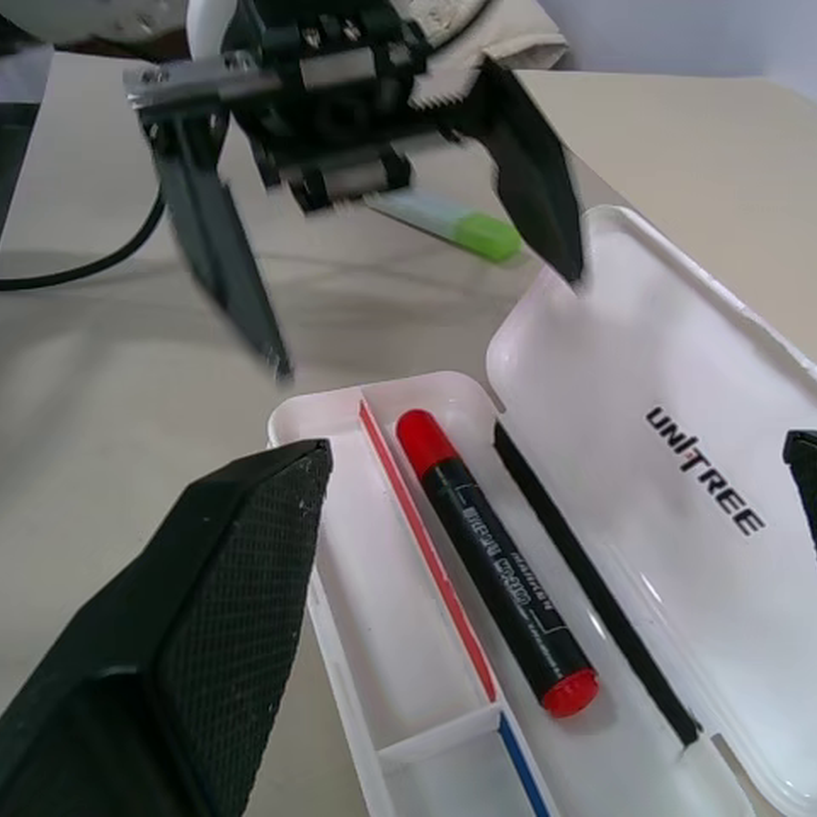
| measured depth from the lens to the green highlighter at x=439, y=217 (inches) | 15.7 |
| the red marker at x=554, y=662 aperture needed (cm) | 1.5 |
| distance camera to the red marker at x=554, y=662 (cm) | 17.7 |
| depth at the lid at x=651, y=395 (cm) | 20.9 |
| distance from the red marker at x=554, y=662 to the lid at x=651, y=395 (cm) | 8.4 |
